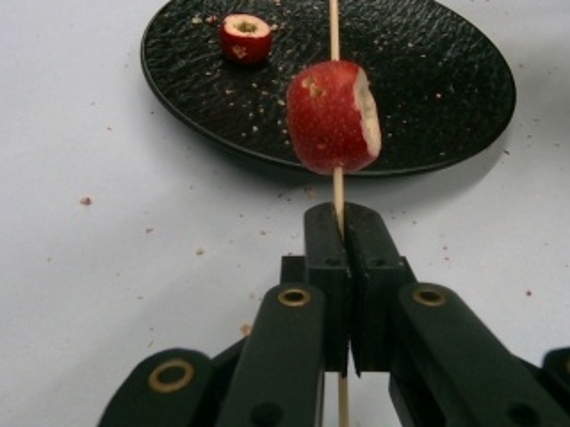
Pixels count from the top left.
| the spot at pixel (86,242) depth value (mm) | 156 |
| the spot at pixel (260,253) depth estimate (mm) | 158 |
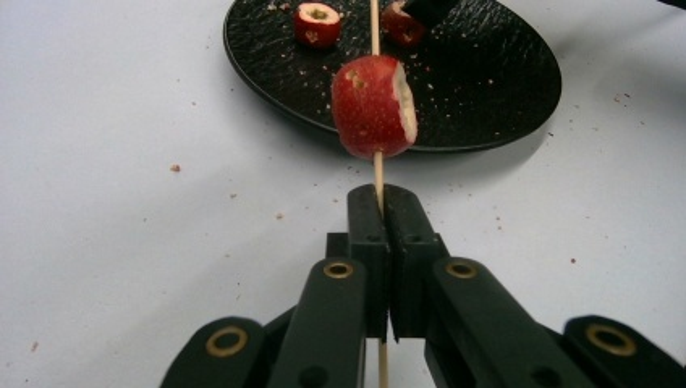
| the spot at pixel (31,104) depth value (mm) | 180 |
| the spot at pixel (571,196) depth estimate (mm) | 183 |
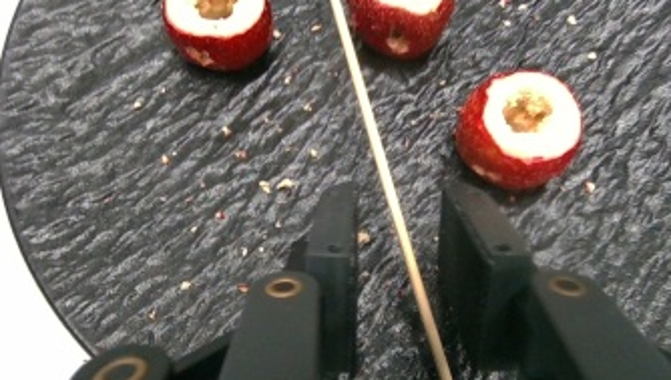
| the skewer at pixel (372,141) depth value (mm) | 121 |
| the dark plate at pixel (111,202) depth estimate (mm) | 114 |
